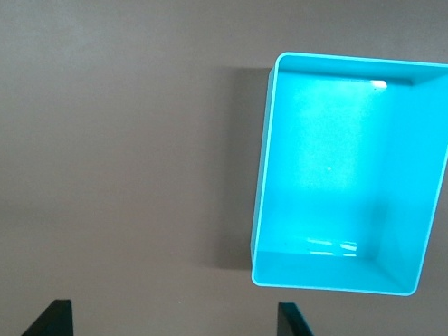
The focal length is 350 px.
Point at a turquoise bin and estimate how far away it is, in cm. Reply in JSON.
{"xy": [264, 172], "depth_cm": 46.9}
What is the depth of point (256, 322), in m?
0.631
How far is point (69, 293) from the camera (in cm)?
62.3
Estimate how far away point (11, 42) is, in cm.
52.7
